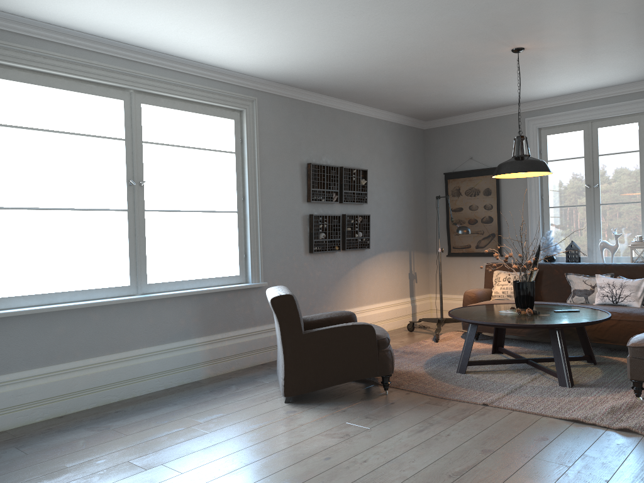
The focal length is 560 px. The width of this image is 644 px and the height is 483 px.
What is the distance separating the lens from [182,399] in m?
4.22

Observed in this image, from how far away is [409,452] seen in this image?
120 inches

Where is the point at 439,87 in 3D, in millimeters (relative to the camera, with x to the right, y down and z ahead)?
(1240, -1594, 5898)

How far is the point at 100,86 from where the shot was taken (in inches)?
169

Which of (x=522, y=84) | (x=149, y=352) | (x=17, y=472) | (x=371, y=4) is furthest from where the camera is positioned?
(x=522, y=84)

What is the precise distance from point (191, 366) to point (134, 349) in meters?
0.55

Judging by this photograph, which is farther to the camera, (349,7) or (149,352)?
(149,352)

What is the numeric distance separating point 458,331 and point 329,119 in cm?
286

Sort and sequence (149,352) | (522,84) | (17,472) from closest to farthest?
(17,472) → (149,352) → (522,84)

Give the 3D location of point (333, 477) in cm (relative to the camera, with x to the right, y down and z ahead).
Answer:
(6, 119, 276)

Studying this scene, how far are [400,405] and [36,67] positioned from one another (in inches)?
136

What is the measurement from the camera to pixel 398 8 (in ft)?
12.5

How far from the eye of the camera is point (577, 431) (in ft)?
10.8

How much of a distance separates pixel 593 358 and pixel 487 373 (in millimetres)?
980

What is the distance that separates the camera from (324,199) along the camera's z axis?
607cm

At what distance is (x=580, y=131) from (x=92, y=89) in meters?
5.24

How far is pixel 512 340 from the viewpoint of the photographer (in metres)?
6.00

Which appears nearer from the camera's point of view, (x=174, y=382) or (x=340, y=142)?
(x=174, y=382)

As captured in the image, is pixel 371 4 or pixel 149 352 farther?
pixel 149 352

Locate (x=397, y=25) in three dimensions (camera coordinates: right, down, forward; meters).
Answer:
(0.56, -1.57, 4.13)

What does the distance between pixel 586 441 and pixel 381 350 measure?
147 cm

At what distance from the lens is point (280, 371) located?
4259 mm

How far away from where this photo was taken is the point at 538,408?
3.69 m
